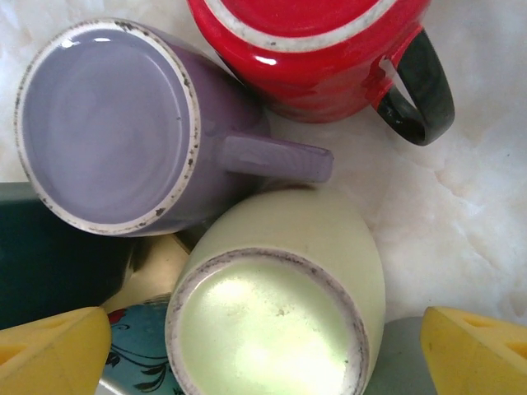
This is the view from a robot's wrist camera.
The red mug at (x=311, y=55) stays where it is. Does the purple mug at (x=142, y=140) need to move up or down in the image to get there?

up

Is the red mug at (x=311, y=55) to the left or right of the purple mug at (x=142, y=140) in the image?

right

With a forward move of 5cm, do the fingertips end up beyond where they'd be level with the red mug at (x=311, y=55)? True or false?

true

